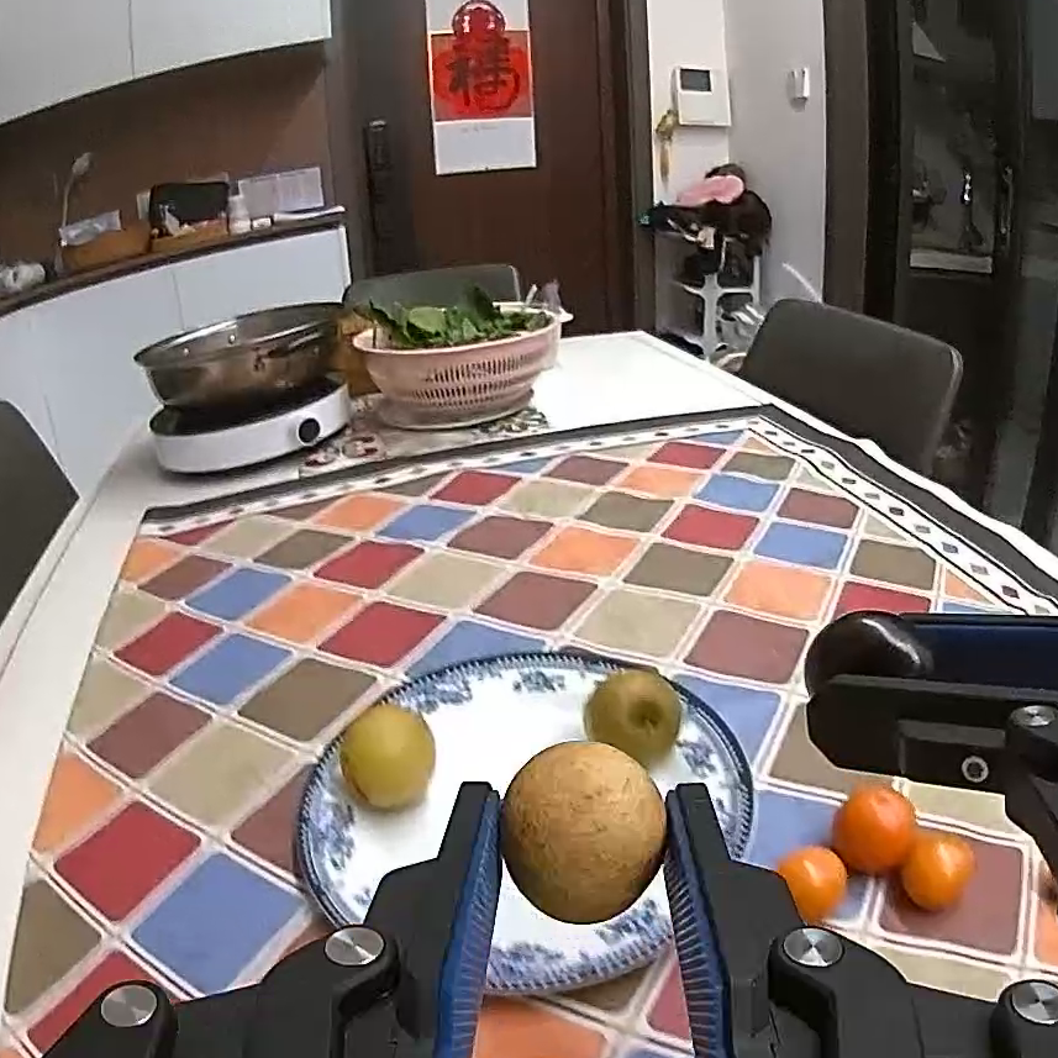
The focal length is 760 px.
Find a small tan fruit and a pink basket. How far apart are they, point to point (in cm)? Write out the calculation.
Small tan fruit: pixel (579, 812), depth ≈ 10.5 cm
Pink basket: pixel (469, 384), depth ≈ 78.8 cm
Difference across the image ≈ 30.1 cm
Depth difference = 78.8 − 10.5 = 68.3 cm
Distance = √(difference across the image² + depth difference²) = √(30.1² + 68.3²) = 74.6 cm
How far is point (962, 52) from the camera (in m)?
1.778
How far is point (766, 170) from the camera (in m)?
1.956
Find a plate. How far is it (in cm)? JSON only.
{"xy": [490, 712], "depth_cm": 41.3}
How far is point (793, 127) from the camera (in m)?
1.773
